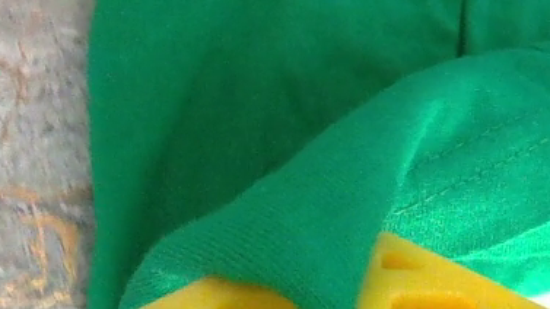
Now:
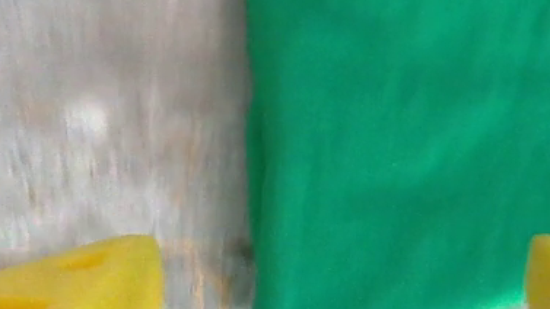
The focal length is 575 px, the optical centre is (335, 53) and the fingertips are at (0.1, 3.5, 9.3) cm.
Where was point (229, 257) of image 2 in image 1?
[75, 205]
